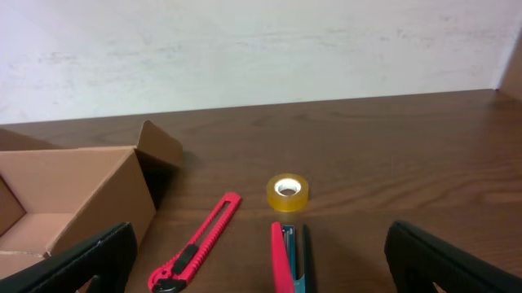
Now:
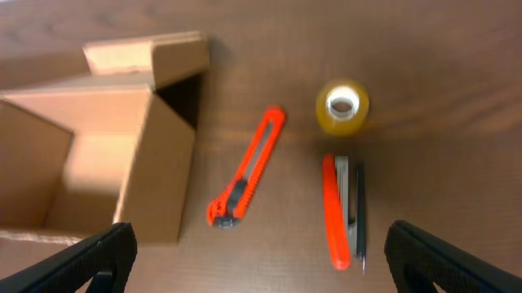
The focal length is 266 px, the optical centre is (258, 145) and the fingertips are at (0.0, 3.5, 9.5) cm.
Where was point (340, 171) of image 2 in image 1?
[287, 236]
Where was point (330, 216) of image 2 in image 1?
[278, 272]
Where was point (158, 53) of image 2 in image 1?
[148, 126]
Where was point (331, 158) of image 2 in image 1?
[279, 225]
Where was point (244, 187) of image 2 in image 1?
[195, 252]
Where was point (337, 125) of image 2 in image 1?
[284, 202]
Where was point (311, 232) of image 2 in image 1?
out of view
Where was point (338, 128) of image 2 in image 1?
[285, 204]
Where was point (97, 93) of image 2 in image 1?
[80, 150]
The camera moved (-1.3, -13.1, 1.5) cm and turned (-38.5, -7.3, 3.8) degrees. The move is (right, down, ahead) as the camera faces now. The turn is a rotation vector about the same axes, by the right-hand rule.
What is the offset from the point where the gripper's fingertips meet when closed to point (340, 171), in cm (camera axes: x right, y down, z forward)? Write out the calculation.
In image 1: (287, 236)
Lens distortion: small
With the camera's turn undone = (287, 236) rotated by (38.5, 7.3, -3.8) degrees = (324, 47)
Shift in y = 47 - 171 = -124 px
Pixels from centre = 47 - 145 = -98 px
Depth = (focal length · move down - pixels from centre · move ahead) / shift = (266 · (-13.1) - (-98) · 1.5) / (-124) = (-3484.6 - (-147)) / (-124) = -3337.6 / (-124) = 26.9 cm
Right of the camera = (x - centre x) · depth / focal length = (340 - 258) · 26.9 / 266 = 8.3 cm
Down from the camera = (y - centre y) · depth / focal length = (171 - 145) · 26.9 / 266 = 2.6 cm
Offset = (right, down, depth) - fingertips = (8.3, 2.6, 26.9) - (0.0, 3.5, 9.5) = (8.3, -0.9, 17.4) cm
Between the fingers? no
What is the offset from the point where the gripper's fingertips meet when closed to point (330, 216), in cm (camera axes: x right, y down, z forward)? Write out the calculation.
In image 1: (278, 272)
Lens distortion: small
With the camera's turn undone = (278, 272) rotated by (38.5, 7.3, -3.8) degrees = (313, 81)
Shift in y = 81 - 216 = -135 px
Pixels from centre = 81 - 145 = -64 px
Depth = (focal length · move down - pixels from centre · move ahead) / shift = (266 · (-13.1) - (-64) · 1.5) / (-135) = (-3484.6 - (-96)) / (-135) = -3388.6 / (-135) = 25.1 cm
Right of the camera = (x - centre x) · depth / focal length = (330 - 258) · 25.1 / 266 = 6.8 cm
Down from the camera = (y - centre y) · depth / focal length = (216 - 145) · 25.1 / 266 = 6.7 cm
Offset = (right, down, depth) - fingertips = (6.8, 6.7, 25.1) - (0.0, 3.5, 9.5) = (6.8, 3.2, 15.6) cm
Between the fingers? no
